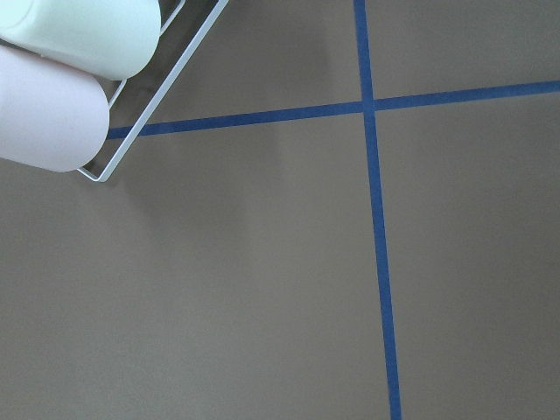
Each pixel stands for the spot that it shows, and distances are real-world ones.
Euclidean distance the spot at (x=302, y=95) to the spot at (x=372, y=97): 62mm
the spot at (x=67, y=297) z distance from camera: 378mm
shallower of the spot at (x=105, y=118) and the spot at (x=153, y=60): the spot at (x=105, y=118)
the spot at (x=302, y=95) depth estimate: 361mm
